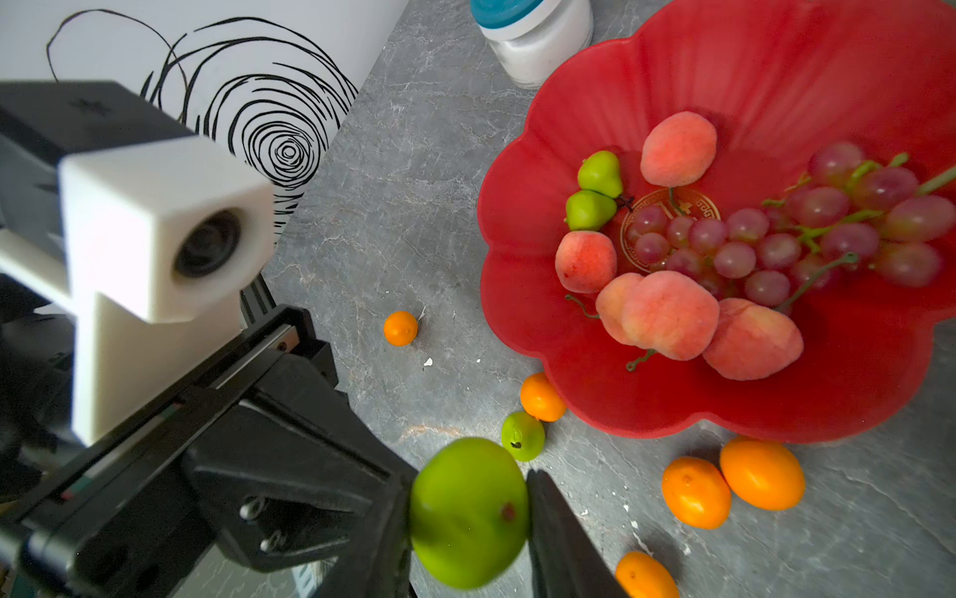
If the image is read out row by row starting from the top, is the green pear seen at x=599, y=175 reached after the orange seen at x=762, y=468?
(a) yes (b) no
b
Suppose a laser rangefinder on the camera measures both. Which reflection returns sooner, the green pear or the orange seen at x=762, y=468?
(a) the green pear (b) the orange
b
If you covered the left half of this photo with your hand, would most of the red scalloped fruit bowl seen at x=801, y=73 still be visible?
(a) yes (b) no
a
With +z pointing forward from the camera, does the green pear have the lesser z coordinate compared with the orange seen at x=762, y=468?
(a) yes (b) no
b
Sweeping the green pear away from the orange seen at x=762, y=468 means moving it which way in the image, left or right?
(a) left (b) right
a
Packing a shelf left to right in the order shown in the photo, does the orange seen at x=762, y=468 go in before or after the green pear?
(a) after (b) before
a
